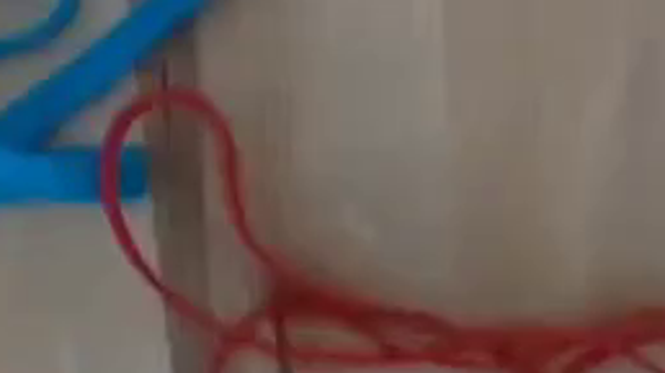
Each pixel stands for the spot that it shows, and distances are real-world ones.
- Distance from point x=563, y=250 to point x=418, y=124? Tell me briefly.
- 0.029 meters or so.
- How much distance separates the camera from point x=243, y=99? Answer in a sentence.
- Its depth is about 0.121 meters.
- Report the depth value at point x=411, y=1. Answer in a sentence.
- The depth is 0.123 meters.
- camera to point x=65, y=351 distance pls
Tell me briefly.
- 0.121 meters.
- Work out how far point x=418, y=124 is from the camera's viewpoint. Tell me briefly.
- Estimated at 0.125 meters.
